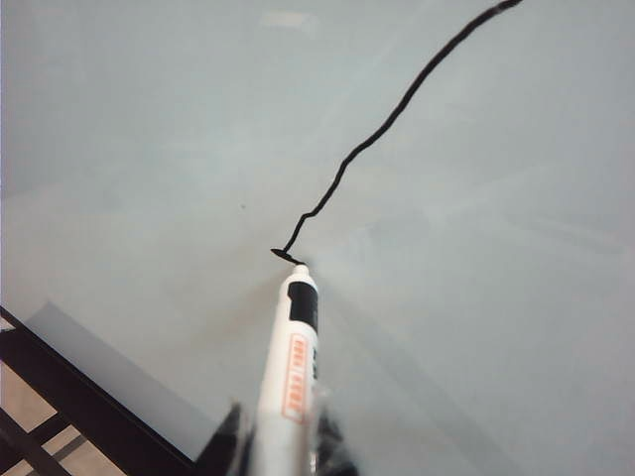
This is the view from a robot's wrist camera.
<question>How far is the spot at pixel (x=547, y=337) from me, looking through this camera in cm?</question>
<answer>14.9 cm</answer>
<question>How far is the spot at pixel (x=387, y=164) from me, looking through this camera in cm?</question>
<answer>15.9 cm</answer>
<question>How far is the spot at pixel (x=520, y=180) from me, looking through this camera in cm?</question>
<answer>13.6 cm</answer>
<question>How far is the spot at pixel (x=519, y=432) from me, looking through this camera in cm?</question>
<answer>16.9 cm</answer>
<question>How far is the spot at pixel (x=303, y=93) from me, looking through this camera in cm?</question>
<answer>16.7 cm</answer>
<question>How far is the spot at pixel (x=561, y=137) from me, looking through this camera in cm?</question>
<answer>12.5 cm</answer>
